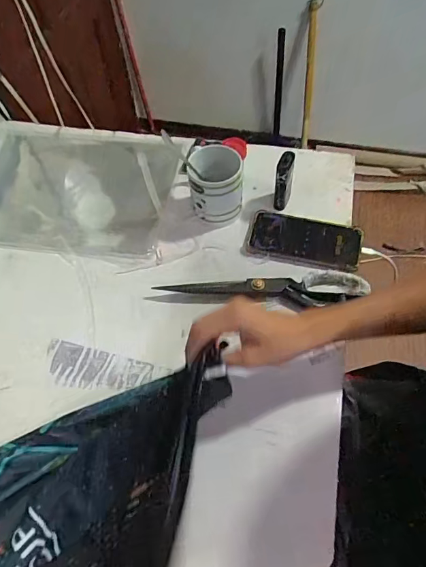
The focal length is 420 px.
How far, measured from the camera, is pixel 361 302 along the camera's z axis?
18.09 inches

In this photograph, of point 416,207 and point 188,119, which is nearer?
point 416,207

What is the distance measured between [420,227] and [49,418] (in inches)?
63.05

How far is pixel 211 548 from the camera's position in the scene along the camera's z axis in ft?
1.42

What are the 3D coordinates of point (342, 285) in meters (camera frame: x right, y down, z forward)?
(0.178, 0.002, 0.577)

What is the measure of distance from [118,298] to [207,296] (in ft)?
0.42

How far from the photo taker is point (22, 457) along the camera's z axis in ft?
1.59

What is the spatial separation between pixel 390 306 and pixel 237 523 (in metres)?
0.28

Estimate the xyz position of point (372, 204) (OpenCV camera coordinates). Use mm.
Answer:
(661, -328, 1736)

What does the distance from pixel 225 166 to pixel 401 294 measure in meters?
0.33

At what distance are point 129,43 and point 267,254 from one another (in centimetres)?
111.4

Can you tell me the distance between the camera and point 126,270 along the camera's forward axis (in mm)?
625

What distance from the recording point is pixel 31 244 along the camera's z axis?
0.65 meters

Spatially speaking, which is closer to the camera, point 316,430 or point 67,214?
point 316,430

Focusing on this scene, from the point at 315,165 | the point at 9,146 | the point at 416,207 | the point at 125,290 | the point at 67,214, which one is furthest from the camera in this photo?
the point at 416,207

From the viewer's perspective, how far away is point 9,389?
0.54m

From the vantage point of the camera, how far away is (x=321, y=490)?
0.46m

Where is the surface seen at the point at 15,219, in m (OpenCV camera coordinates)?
(-0.403, -0.130, 0.854)

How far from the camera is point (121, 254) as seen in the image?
63.6 cm

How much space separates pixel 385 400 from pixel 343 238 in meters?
0.23

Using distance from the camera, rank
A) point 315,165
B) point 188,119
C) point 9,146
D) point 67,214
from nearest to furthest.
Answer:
point 315,165 < point 9,146 < point 67,214 < point 188,119

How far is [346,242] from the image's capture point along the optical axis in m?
0.61

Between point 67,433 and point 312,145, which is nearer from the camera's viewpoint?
point 67,433
